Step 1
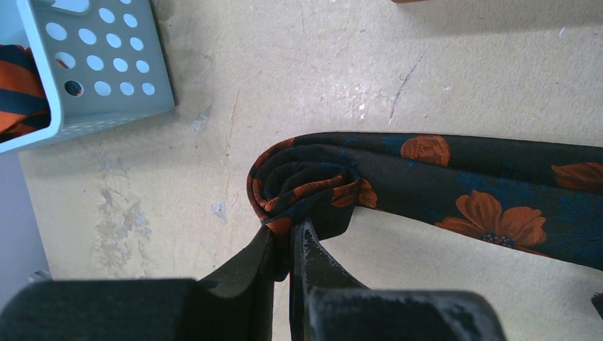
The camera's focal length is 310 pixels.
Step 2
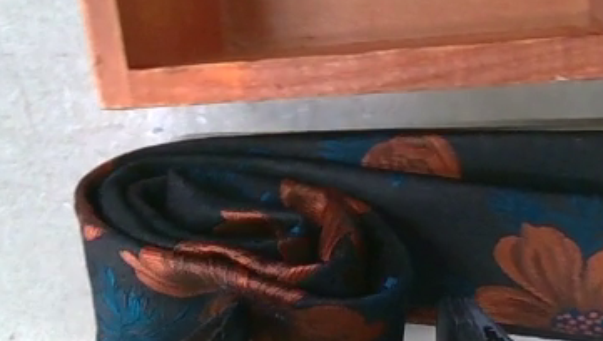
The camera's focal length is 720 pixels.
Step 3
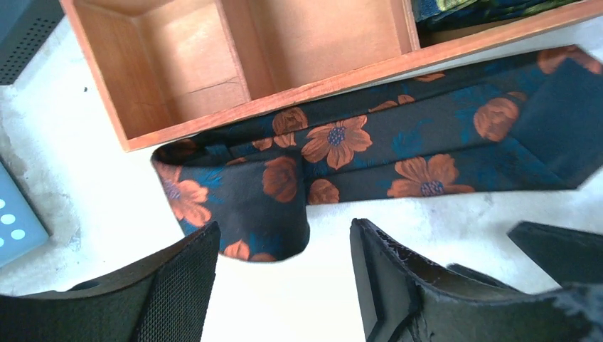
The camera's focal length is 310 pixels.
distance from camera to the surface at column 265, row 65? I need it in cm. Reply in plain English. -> The depth is 19 centimetres.
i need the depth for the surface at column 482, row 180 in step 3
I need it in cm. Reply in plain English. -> The depth is 18 centimetres.
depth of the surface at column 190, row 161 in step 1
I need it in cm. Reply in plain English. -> Looks like 24 centimetres.
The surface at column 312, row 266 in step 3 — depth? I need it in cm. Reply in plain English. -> Roughly 23 centimetres from the viewpoint.
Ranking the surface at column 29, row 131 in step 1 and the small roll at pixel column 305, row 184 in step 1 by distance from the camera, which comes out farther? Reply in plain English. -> The surface at column 29, row 131 in step 1, by depth.
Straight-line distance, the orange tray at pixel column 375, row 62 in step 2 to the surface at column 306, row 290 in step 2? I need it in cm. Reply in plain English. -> Best guess: 5 centimetres.
